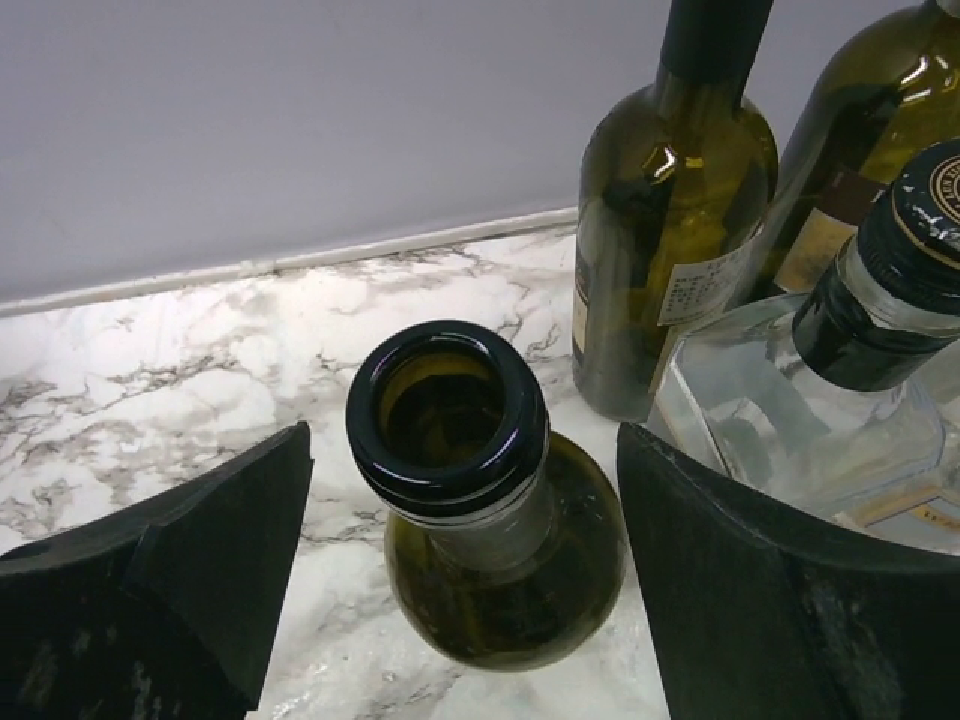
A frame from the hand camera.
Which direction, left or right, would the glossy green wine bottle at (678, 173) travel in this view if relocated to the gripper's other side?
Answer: Left.
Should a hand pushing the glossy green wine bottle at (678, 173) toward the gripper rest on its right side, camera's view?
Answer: Yes.
